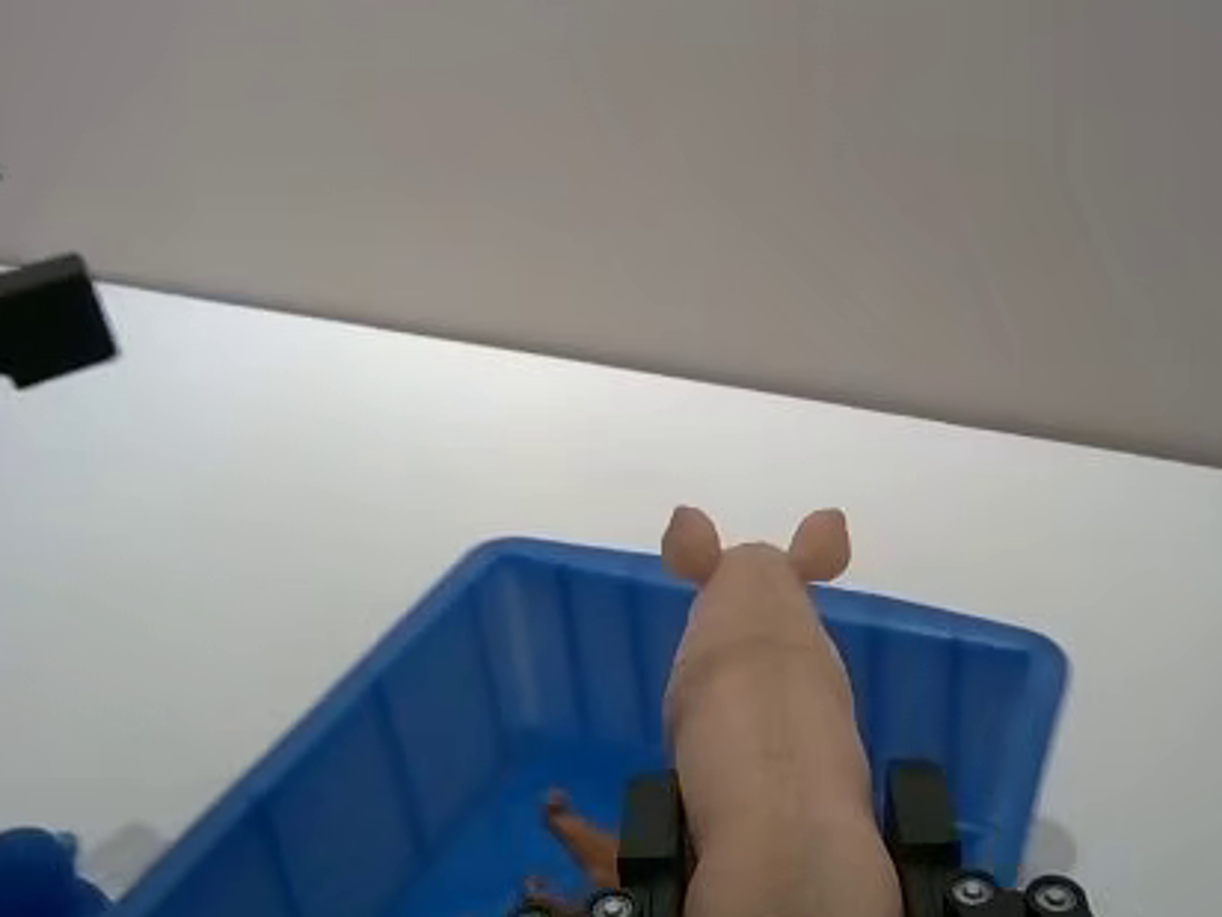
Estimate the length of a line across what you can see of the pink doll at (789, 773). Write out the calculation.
Real span ≈ 2.5 cm
Endpoints: (682, 783), (868, 767)
Span in pixels = sqrt((868 - 682)^2 + (783 - 767)^2) = 187 px
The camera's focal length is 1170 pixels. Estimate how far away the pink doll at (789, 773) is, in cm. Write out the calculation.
Distance from the camera = focal length * real span / span in pixels = 1170 * 2.5 / 187 = 15.6 cm
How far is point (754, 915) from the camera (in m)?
0.141
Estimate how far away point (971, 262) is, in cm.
53.9
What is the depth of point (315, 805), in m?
0.291
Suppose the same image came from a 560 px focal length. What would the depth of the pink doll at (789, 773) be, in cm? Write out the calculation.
Distance from the camera = focal length * real span / span in pixels = 560 * 2.5 / 187 = 7.5 cm
